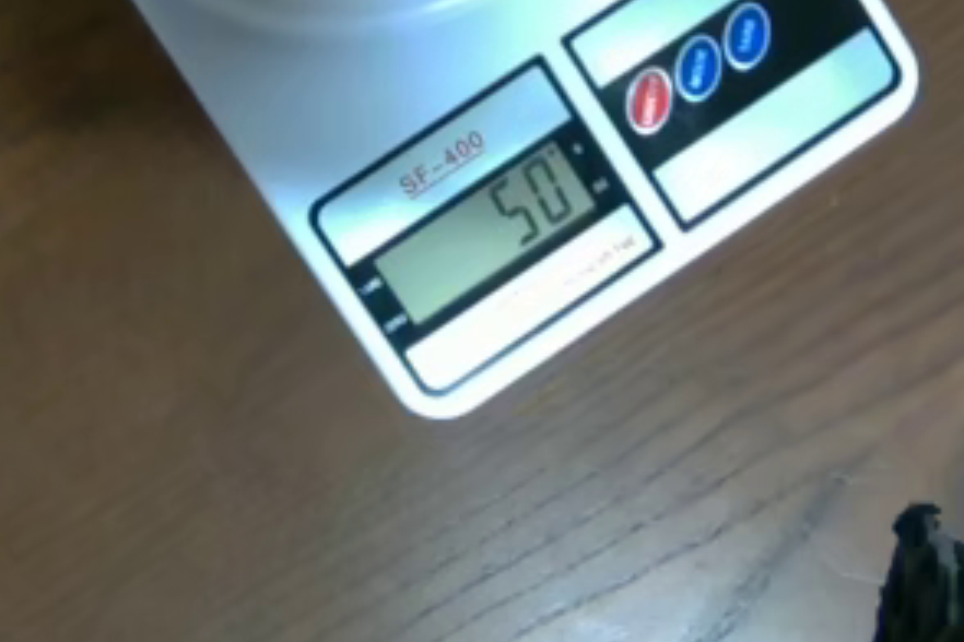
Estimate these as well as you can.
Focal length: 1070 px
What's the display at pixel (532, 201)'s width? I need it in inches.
Approximately 0.7 inches.
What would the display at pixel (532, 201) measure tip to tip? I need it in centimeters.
Approximately 5.1 centimeters.
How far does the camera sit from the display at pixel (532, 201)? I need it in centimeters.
Approximately 25.4 centimeters.
